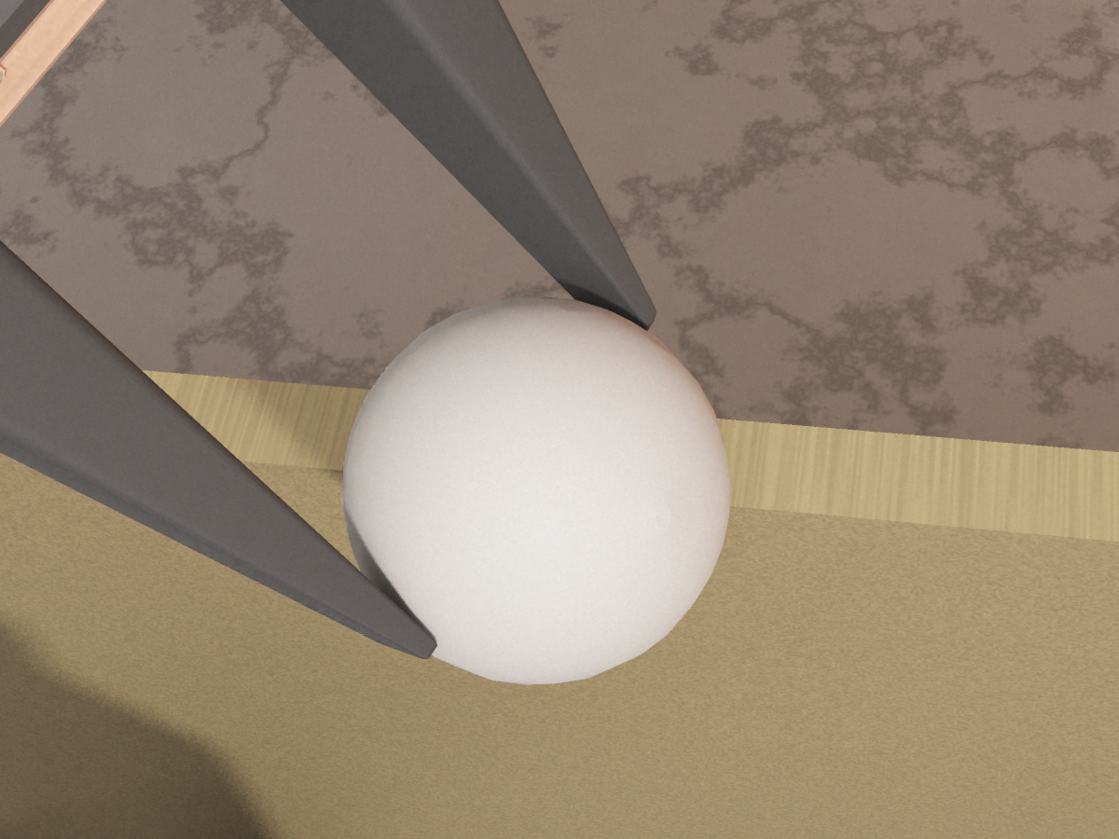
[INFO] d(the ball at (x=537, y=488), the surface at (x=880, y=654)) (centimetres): 14.4
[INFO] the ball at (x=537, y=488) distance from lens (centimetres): 29.2
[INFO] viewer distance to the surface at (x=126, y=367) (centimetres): 26.0
